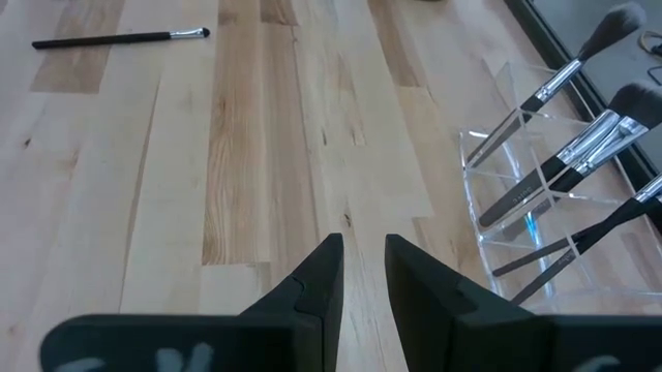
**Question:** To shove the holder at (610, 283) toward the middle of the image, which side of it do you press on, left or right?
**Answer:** Right

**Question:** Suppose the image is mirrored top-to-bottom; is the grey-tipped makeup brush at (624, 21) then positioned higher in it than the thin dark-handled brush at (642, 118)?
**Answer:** No

